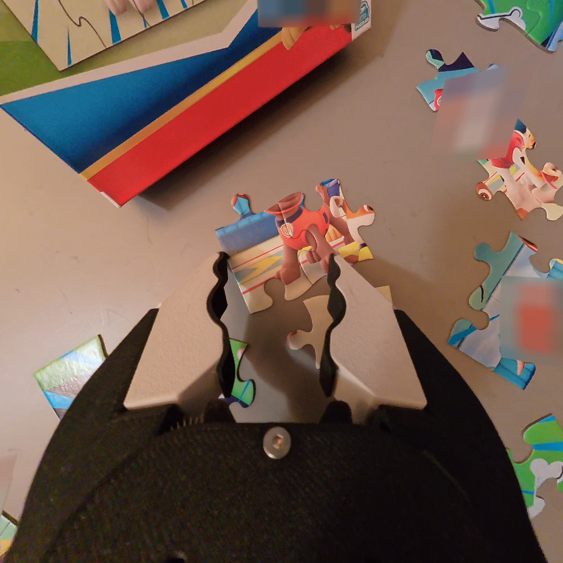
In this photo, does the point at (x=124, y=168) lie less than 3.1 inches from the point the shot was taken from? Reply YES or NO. NO
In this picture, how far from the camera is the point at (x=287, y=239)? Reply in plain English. 6.1 inches or so.
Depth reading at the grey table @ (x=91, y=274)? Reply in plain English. Approximately 5.8 inches.
